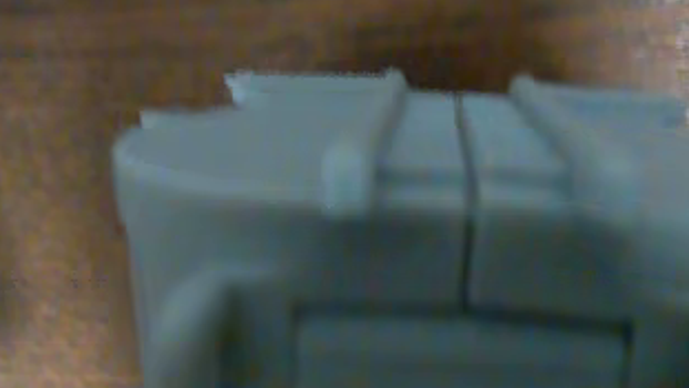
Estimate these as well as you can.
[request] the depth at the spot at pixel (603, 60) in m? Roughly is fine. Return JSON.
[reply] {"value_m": 0.10}
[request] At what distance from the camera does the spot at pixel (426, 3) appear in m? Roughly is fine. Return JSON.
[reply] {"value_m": 0.10}
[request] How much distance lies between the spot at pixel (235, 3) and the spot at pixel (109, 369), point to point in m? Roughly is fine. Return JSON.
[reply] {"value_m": 0.06}
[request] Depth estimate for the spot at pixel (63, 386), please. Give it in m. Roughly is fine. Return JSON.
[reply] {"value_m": 0.12}
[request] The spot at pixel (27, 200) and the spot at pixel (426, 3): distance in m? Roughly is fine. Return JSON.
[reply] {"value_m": 0.07}
